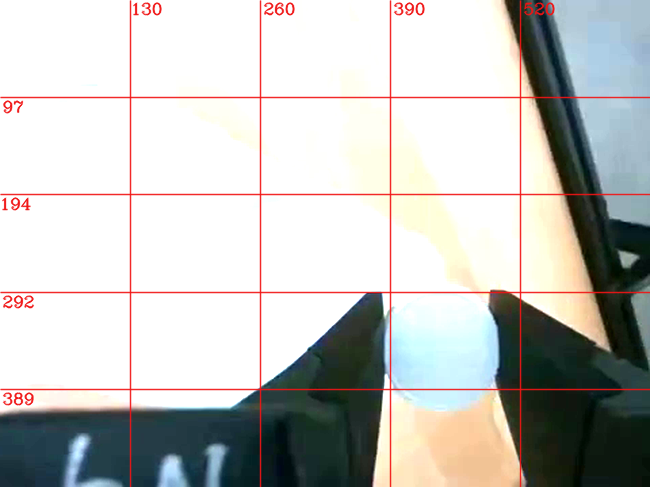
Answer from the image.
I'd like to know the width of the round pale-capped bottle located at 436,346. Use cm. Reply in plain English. I'd put it at 2.4 centimeters.
